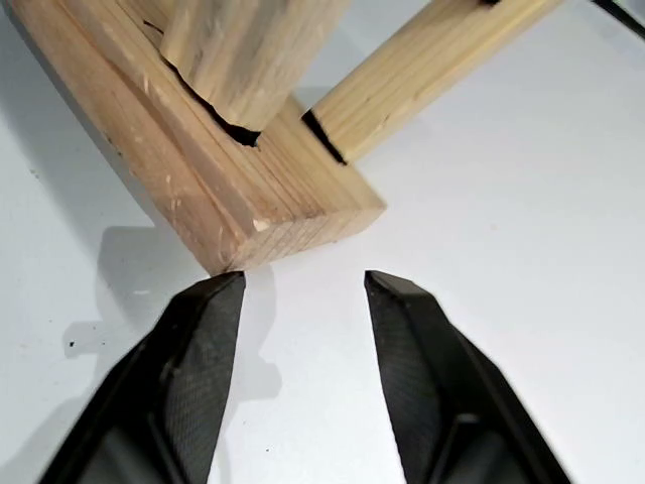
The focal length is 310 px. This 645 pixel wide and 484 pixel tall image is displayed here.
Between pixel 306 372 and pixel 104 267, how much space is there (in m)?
0.109

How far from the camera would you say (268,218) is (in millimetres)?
90

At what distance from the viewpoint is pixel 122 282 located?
0.475 feet

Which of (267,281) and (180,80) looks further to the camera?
(267,281)

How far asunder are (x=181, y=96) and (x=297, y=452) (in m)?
0.145

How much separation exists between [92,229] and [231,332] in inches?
4.36

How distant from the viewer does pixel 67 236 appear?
0.475 ft

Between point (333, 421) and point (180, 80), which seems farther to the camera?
point (333, 421)

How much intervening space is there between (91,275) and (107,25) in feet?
0.332

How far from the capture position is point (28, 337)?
12.5 cm

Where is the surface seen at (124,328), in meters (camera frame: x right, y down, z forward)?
(-0.087, 0.031, 0.138)

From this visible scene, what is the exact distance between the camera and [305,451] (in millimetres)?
134

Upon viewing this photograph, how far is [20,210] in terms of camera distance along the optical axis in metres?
0.144

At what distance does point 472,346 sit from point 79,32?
0.160 meters

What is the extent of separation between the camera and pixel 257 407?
13.9 cm

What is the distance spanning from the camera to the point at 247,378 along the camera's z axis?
0.477ft

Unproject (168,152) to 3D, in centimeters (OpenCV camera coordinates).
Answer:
(-4.7, -3.4, 9.7)

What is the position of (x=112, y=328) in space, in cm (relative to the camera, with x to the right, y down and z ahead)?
(-9.1, 3.0, 13.6)

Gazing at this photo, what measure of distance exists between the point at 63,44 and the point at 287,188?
0.098 meters

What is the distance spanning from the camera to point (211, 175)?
9.2 cm
